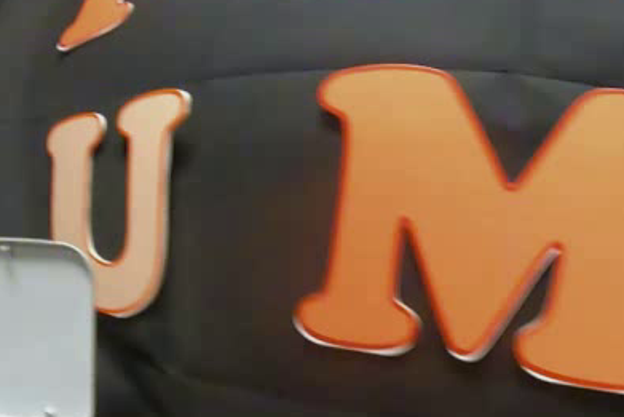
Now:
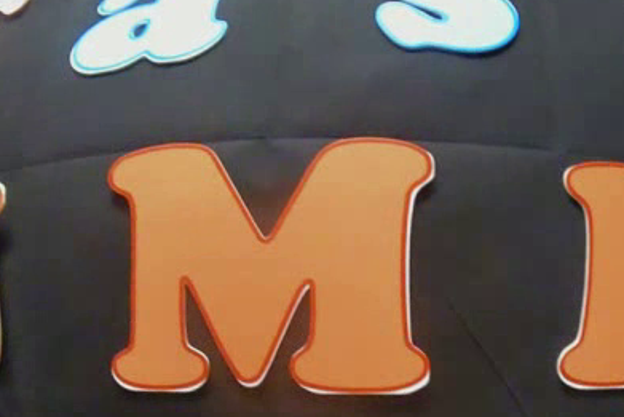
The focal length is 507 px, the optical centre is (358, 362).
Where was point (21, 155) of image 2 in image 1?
[207, 66]
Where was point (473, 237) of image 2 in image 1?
out of view
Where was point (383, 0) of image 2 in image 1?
out of view
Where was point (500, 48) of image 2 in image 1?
out of view
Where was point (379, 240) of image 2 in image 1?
out of view
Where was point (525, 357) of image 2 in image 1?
out of view
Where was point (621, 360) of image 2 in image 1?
out of view
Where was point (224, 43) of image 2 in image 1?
out of view
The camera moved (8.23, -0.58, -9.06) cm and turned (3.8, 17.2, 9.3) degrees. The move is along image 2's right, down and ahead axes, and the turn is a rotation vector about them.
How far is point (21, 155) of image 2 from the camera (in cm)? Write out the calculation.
Same point in image 1: (207, 66)
Lens distortion: too large to triangulate
Depth ≈ 51.4 cm
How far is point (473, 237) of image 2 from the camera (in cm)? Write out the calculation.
Same point in image 1: out of view, so can't triangulate
Depth ≈ 55.2 cm
